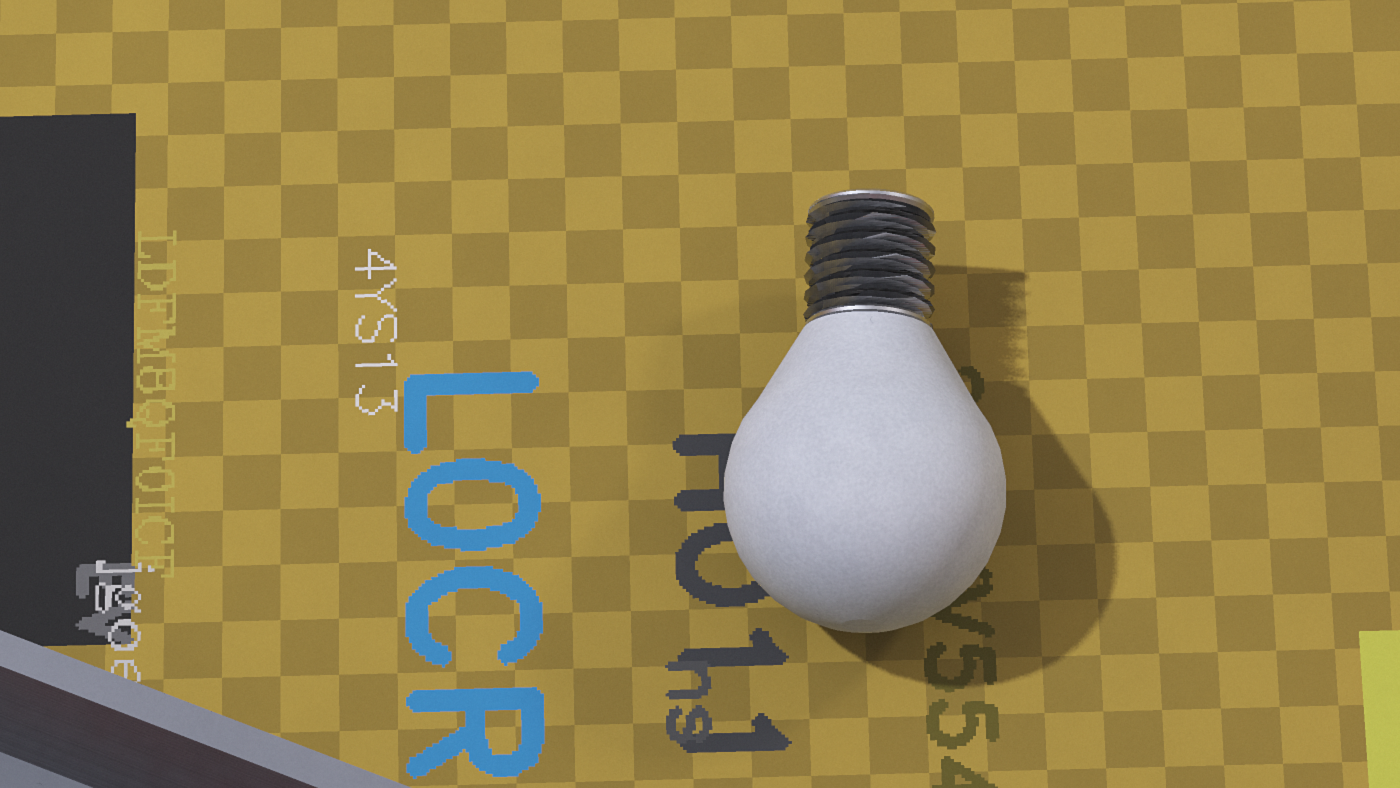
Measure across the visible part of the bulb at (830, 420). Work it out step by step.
Physical size ≈ 4.6 cm
Opposite edges: (731, 448), (963, 383)
Size in pixels = √((963 − 731)² + (448 − 383)²) = 241 px
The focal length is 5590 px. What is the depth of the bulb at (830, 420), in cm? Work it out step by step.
Depth = focal length × physical size / size in pixels = 5590 × 4.6 / 241 = 106.7 cm
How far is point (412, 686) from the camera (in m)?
1.10
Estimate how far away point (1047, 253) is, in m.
1.13
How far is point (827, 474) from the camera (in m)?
1.06
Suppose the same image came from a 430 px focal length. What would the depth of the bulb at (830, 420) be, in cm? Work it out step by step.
Depth = focal length × physical size / size in pixels = 430 × 4.6 / 241 = 8.2 cm
